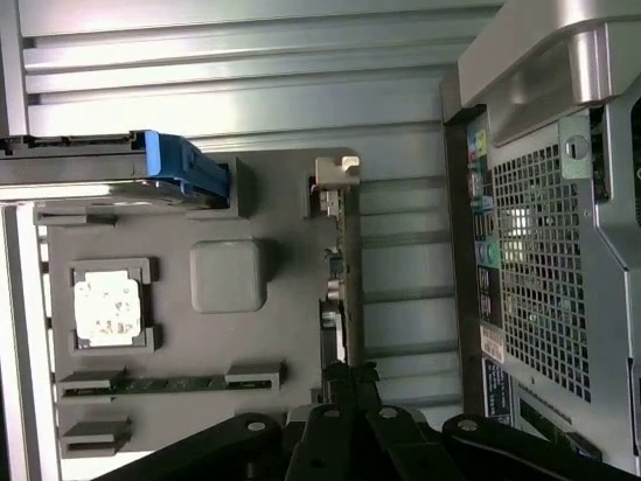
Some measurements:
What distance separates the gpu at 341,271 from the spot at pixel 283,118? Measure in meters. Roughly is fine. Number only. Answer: 0.13
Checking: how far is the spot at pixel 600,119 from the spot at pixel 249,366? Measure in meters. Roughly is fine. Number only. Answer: 0.25
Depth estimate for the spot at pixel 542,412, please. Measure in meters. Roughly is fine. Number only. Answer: 0.27
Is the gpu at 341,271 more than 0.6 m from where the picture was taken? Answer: No
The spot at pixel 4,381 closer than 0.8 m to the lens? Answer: Yes
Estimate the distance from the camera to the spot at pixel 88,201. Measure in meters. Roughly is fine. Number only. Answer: 0.19
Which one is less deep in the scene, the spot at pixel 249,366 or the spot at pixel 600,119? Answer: spot at pixel 600,119
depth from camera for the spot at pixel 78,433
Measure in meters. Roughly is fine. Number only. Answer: 0.30
